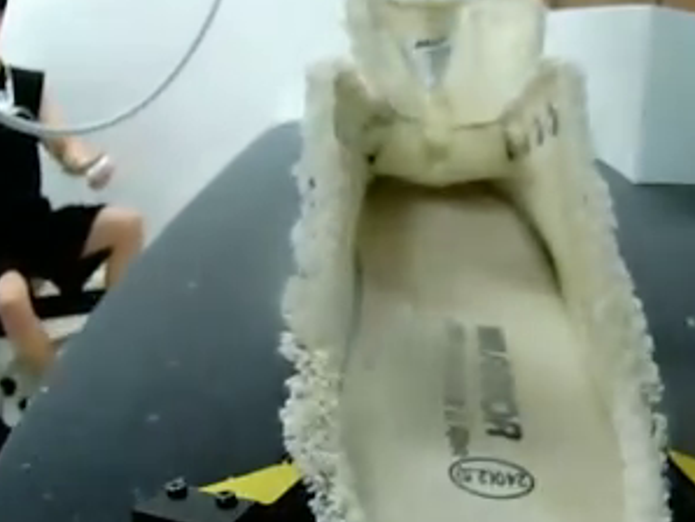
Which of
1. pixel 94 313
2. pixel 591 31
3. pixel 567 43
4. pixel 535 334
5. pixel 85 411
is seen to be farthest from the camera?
pixel 567 43

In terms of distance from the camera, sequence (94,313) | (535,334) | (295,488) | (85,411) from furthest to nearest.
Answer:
1. (94,313)
2. (85,411)
3. (535,334)
4. (295,488)

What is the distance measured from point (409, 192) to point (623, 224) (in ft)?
0.58

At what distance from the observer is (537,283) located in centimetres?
13.3

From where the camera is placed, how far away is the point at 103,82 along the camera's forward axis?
1.54 metres

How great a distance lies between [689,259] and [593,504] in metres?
0.20

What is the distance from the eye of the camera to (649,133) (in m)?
0.32

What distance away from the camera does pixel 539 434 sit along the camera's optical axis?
9.6 centimetres

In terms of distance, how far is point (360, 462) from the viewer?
0.09m

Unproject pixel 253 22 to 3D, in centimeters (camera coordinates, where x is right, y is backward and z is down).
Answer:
(-34.0, -141.8, -73.6)

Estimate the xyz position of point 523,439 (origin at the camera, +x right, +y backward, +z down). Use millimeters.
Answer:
(36, -96, 38)

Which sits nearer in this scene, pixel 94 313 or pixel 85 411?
pixel 85 411

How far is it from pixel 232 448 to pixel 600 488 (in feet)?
0.37

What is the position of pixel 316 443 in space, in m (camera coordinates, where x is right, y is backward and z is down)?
(-0.007, -0.086, 0.033)

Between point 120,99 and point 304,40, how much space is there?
2.264 ft

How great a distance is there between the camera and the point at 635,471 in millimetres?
71

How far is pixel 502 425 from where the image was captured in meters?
0.10

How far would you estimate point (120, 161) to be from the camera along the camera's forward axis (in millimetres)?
1654

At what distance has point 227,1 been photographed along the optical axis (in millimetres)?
1393

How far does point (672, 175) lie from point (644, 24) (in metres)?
0.13

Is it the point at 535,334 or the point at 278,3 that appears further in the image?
the point at 278,3

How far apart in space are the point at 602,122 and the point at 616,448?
1.248 ft

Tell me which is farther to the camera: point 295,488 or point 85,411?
point 85,411
